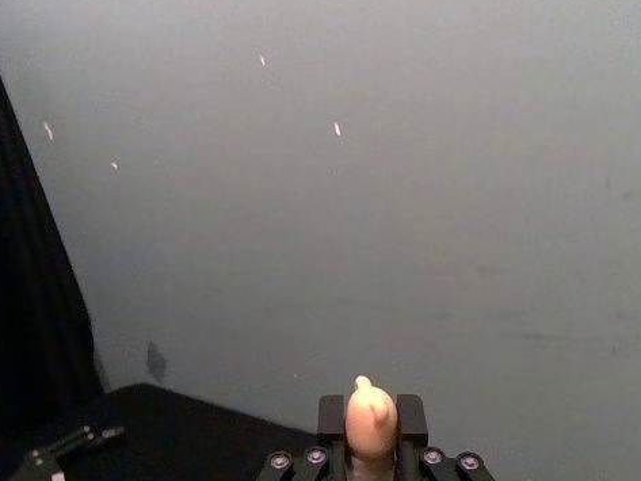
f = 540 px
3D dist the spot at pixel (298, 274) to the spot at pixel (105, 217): 415 millimeters
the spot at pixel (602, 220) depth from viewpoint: 373 millimeters
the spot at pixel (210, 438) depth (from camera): 703 millimeters
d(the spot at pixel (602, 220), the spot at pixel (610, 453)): 195 millimeters
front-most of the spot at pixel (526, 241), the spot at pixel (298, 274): The spot at pixel (526, 241)
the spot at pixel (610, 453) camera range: 418 millimeters
